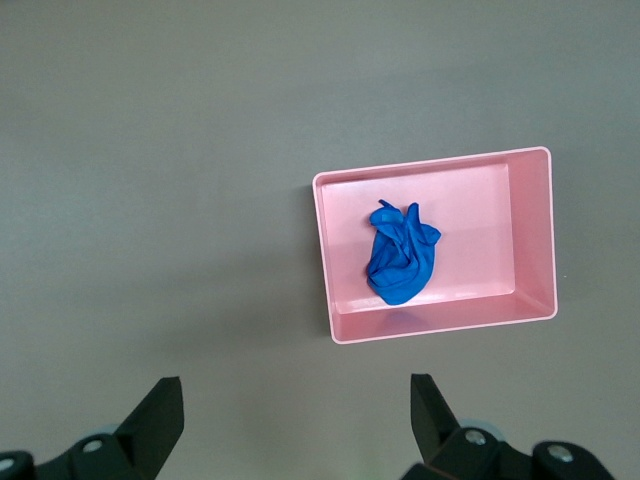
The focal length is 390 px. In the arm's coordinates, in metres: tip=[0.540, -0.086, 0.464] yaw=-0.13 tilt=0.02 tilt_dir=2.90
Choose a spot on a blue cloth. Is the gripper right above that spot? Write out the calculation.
Blue cloth: at (403, 254)
Where the gripper would land: (318, 245)
Error right in the image ~ 0.128 m
Error up in the image ~ -0.009 m
Image right, in the arm's axes = (cos(yaw), sin(yaw)) = (cos(-0.13), sin(-0.13)) = (0.992, -0.130)
Image up, in the arm's axes = (-sin(yaw), cos(yaw)) = (0.130, 0.992)
Move = error right * image right + error up * image up = 0.128 * (0.992, -0.130) + (-0.009) * (0.130, 0.992) = (0.126, -0.026) m
New position = tip + move = (0.540, -0.086) + (0.126, -0.026) = (0.666, -0.112) m
Length of the move = sqrt(0.126**2 + (-0.026)**2) = 0.129 m
Lined up (within 0.02 m)? 0.129 >= 0.02, so no
